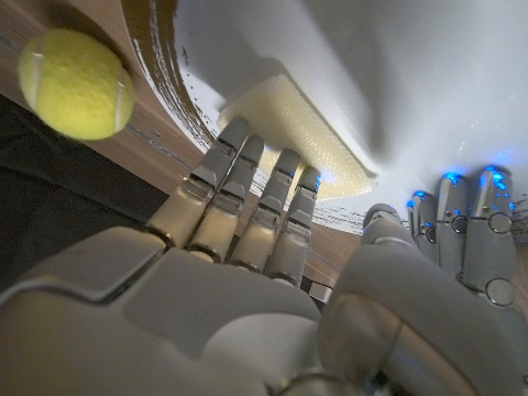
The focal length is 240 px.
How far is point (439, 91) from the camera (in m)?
0.10
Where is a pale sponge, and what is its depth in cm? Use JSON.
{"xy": [317, 125], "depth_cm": 12.9}
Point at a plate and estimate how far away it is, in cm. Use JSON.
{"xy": [432, 76], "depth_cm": 9.7}
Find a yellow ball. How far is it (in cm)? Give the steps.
Pixel: (76, 81)
Edge pixels: (46, 123), (105, 45)
Size in pixels = sqrt((105 - 46)^2 + (123 - 45)^2) = 98 px
Physical size: about 6.0 cm
Distance from the camera = focal length * physical size / size in pixels = 240 * 6.0 / 98 = 14.7 cm
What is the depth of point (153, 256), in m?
0.07
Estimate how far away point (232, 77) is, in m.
0.13
